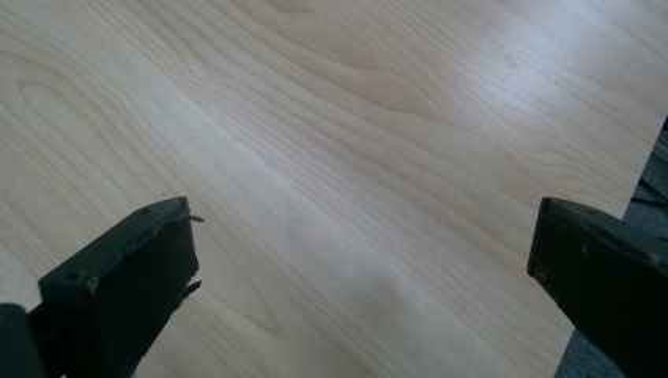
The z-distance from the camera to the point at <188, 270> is 0.09 meters.
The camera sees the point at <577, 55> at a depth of 0.21 meters.
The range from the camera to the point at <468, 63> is 0.19 meters.
